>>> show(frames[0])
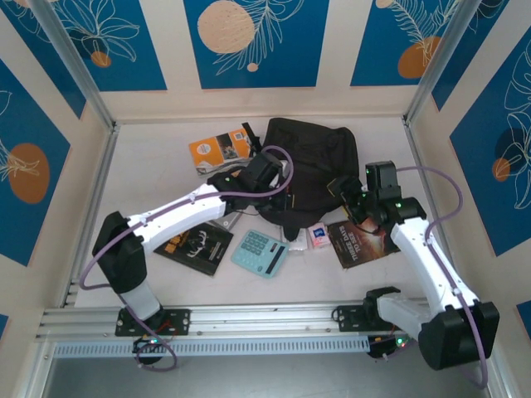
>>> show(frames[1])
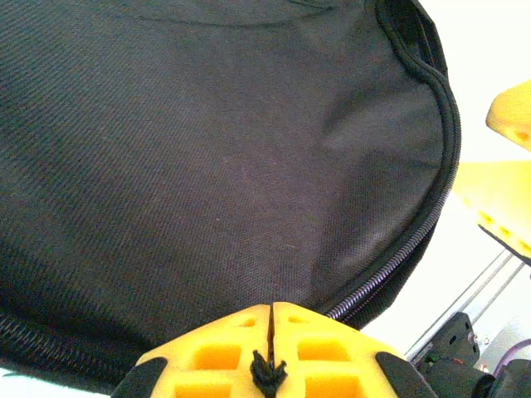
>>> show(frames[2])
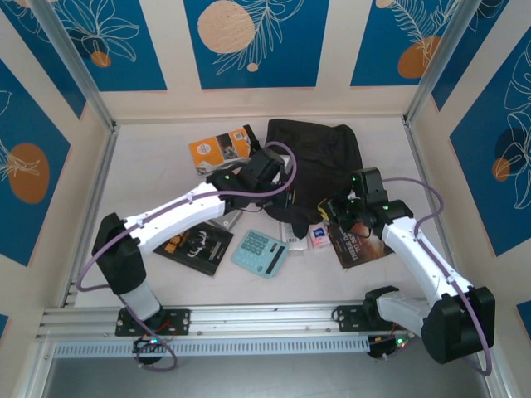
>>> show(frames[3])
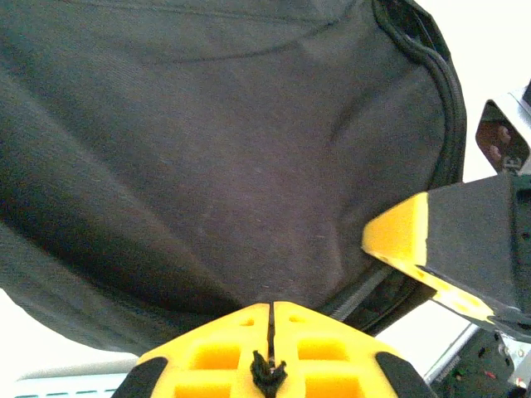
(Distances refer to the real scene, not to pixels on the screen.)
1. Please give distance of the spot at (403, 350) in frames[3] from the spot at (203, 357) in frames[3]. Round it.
35 centimeters
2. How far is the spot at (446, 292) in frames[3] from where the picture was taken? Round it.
14 centimeters
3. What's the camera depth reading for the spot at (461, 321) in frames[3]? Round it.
40 centimeters
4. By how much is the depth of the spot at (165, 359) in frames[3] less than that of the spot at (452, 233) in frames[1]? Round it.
37 centimeters
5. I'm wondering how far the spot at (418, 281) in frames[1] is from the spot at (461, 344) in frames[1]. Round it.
12 centimeters
